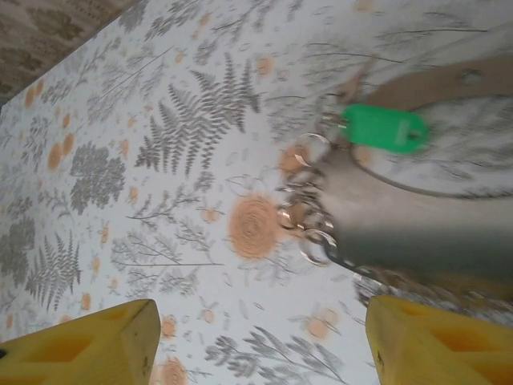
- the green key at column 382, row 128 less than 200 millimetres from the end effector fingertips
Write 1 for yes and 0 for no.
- 1
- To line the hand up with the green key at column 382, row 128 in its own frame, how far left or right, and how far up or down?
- right by 68 millimetres / up by 30 millimetres
